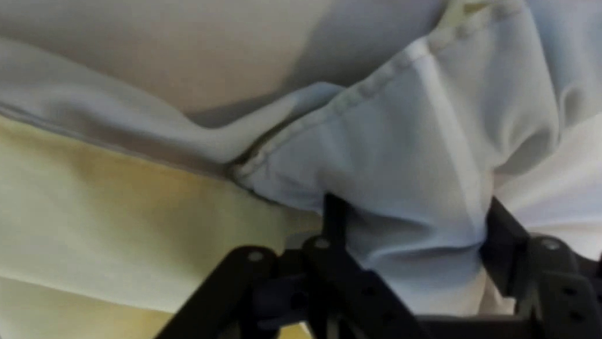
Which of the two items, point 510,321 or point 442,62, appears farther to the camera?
point 442,62

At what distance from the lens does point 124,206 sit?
112 mm

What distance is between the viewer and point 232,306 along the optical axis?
97mm

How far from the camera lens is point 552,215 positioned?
0.551ft

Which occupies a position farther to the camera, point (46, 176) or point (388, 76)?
point (388, 76)

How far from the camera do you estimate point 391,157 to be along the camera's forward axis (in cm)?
12.9

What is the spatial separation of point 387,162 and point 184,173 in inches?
2.35

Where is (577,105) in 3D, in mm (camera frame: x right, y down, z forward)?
(89, -20, 132)

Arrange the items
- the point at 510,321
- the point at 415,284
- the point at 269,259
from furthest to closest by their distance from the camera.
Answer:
1. the point at 415,284
2. the point at 269,259
3. the point at 510,321

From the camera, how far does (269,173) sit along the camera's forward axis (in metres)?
0.133

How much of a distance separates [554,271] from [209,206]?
9.4 centimetres

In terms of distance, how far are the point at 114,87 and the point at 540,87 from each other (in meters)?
0.118

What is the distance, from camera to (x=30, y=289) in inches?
5.01

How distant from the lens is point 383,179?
0.131 metres

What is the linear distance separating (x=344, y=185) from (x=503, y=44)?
0.203ft

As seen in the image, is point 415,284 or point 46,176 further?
point 415,284

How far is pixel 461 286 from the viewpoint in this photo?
0.479 feet

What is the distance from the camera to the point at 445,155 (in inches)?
4.92

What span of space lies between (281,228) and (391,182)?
40 millimetres

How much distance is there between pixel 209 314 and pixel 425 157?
7.5cm

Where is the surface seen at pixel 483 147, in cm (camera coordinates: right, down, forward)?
(5.7, -0.7, 13.0)

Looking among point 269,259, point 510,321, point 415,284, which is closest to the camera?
point 510,321

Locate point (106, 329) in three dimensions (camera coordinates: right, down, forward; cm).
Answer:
(-6.2, 5.1, 14.0)
